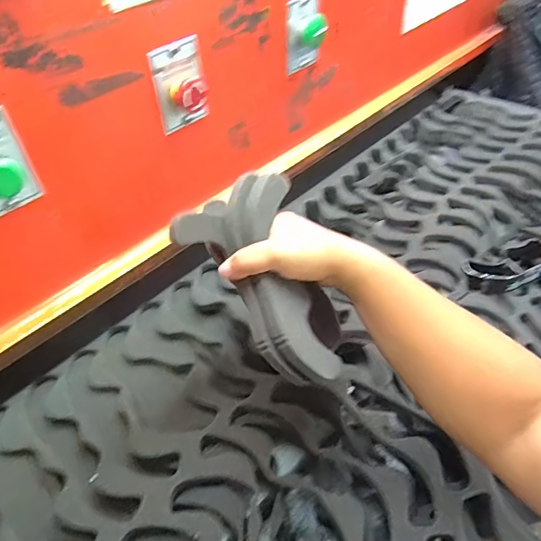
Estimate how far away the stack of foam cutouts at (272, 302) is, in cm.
41.4
